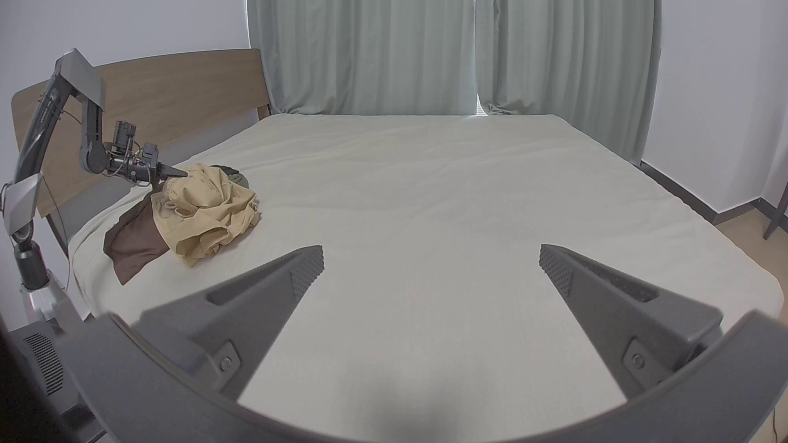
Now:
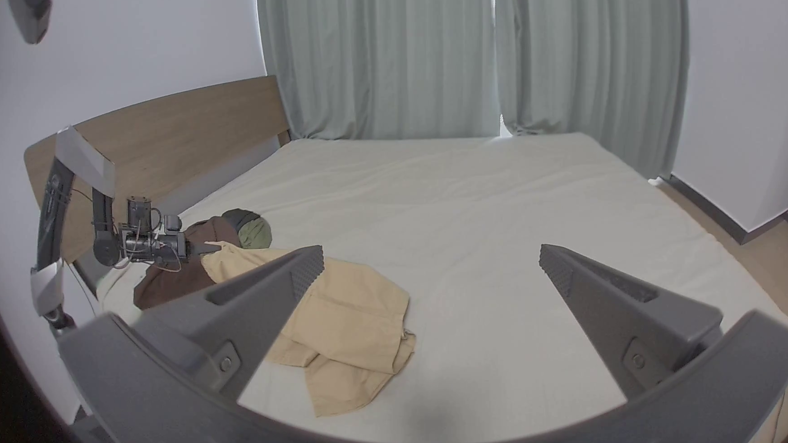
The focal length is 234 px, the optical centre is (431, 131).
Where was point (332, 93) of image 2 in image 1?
[315, 68]
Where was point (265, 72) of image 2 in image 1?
[249, 45]
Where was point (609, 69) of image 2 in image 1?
[582, 56]
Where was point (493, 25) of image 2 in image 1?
[473, 9]
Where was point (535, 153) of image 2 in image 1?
[509, 128]
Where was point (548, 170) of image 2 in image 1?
[520, 140]
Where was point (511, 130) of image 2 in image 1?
[486, 110]
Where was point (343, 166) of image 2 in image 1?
[322, 134]
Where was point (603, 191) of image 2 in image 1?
[572, 158]
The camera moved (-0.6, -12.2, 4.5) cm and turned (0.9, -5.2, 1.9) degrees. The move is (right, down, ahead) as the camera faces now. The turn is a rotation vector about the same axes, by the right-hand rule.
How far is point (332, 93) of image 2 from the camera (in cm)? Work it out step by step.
In image 1: (315, 68)
Lens distortion: too large to triangulate
Estimated depth ≈ 143.8 cm
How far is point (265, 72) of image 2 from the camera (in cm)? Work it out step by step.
In image 1: (249, 45)
Lens distortion: too large to triangulate
Estimated depth ≈ 139.9 cm
